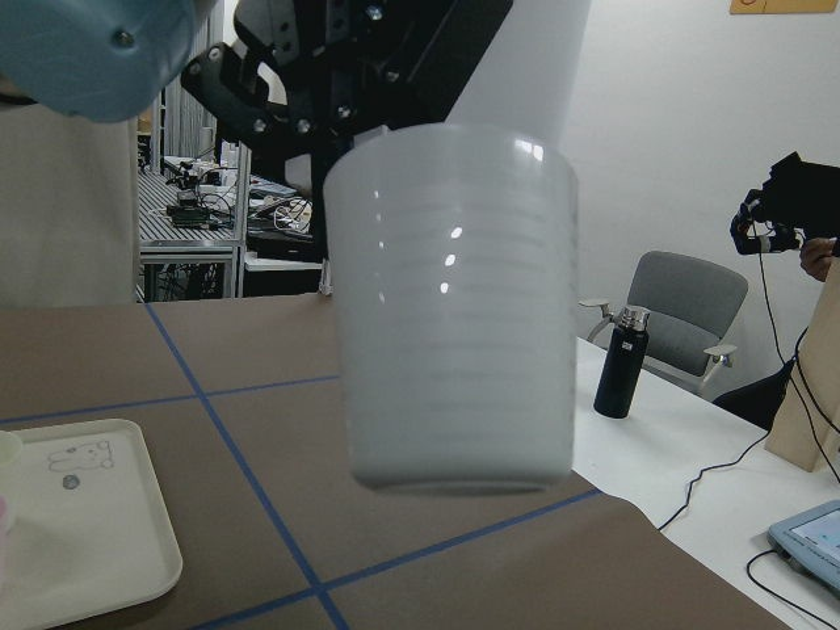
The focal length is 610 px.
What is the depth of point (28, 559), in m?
0.543
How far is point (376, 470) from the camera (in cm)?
14.9
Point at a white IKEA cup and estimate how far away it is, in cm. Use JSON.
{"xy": [453, 219], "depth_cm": 14.7}
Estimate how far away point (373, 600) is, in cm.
56.1
